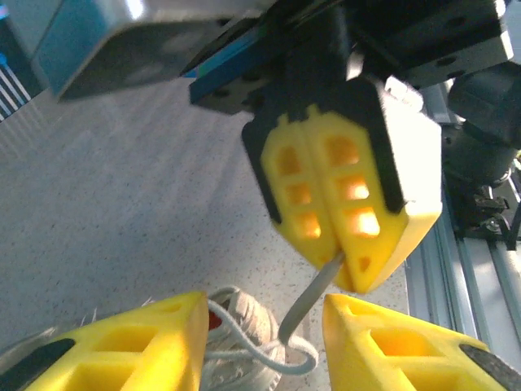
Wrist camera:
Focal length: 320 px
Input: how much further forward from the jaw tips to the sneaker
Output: Roughly 70 mm.
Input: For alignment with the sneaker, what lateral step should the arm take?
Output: 15 mm left.
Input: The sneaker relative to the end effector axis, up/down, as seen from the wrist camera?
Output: 137 mm down.
